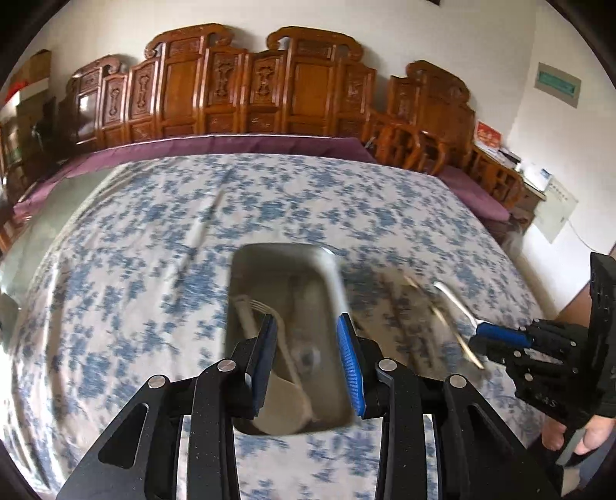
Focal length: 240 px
**Question:** I'd like the distance from the camera to the flowered tablecloth at (134, 269). Use centimetres. Format: JSON
**Answer:** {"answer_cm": 28.5}

**Question:** Would you say pixel (252, 130) or the grey tray at (334, 277) is farther from the camera? Format: JSON
**Answer:** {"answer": "pixel (252, 130)"}

**Question:** please estimate depth for the fork at (259, 307)
Use centimetres. Format: JSON
**Answer:** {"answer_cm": 26.3}

**Question:** Distance of pixel (290, 302) from camera < 12 cm? Format: JSON
**Answer:** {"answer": false}

**Question:** What is the distance between the camera and pixel (331, 271) (centimetres)? Format: JSON
**Answer:** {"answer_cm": 28.7}

**Question:** Quick one: depth of pixel (304, 144) (centimetres)? Format: JSON
**Answer:** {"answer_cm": 101.0}

**Question:** Please verify whether the lens is less than 300 cm from pixel (452, 144). Format: JSON
**Answer:** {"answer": true}

